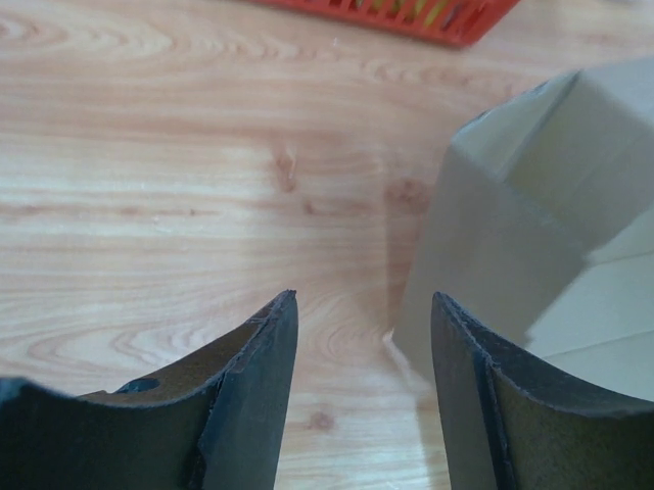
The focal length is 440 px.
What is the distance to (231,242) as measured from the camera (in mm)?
298

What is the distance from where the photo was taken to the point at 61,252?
0.280m

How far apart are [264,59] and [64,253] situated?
18.9cm

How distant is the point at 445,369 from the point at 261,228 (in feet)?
0.680

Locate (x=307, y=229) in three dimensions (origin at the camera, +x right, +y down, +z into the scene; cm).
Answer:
(-1.3, -1.1, 30.8)

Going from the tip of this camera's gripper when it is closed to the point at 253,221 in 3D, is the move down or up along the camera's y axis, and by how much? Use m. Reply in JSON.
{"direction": "up", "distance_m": 0.035}

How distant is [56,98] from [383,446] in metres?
0.310

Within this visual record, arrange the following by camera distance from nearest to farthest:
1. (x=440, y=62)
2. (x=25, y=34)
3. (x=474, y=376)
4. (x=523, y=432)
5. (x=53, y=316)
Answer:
(x=523, y=432)
(x=474, y=376)
(x=53, y=316)
(x=25, y=34)
(x=440, y=62)

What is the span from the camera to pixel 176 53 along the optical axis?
1.057ft

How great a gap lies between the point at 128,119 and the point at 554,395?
311 mm

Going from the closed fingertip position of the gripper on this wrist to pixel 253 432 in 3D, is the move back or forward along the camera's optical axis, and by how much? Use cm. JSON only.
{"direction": "back", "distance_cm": 5.9}

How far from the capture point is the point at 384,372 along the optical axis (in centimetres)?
29.3

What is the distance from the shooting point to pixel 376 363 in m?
0.293

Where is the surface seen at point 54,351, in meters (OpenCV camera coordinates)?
(-0.156, 0.062, 0.266)

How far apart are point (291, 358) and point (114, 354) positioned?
0.182m

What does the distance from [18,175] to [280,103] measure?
0.560 feet

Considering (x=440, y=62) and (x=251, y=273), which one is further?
(x=440, y=62)

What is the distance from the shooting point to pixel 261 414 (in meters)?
0.094

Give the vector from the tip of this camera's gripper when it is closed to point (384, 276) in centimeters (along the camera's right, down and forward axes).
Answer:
(2.9, 0.3, 16.0)

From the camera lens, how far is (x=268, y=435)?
0.336 ft

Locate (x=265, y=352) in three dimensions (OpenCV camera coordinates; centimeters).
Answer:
(-1.3, 2.4, 9.7)

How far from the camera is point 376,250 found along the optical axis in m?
0.312

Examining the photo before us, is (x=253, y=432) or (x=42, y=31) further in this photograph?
(x=42, y=31)

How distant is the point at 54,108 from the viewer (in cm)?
30.0

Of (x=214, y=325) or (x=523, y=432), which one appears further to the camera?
(x=214, y=325)

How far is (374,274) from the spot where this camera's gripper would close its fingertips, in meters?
0.161

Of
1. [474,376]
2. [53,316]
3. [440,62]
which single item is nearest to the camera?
[474,376]
